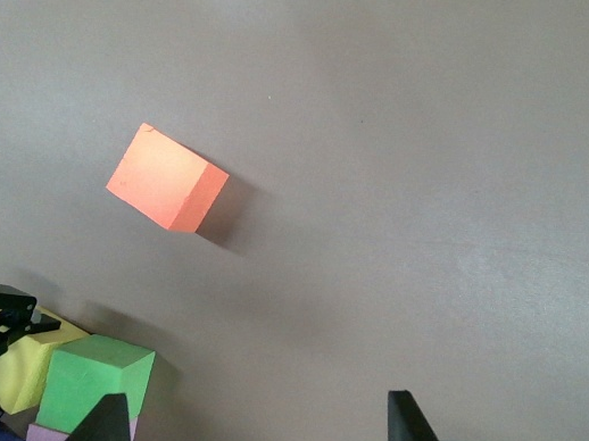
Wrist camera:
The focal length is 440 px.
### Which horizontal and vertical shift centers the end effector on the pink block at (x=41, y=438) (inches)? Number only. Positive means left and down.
[+7.0, +4.4]

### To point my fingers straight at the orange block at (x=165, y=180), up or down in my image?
up

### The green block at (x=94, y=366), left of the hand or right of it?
left

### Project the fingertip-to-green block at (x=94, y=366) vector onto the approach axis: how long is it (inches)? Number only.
6.4

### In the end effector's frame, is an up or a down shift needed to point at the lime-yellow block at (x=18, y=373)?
down

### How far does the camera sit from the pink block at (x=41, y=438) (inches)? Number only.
13.2

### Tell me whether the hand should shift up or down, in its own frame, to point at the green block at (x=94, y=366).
down

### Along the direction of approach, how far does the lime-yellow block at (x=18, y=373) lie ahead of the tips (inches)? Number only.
6.7

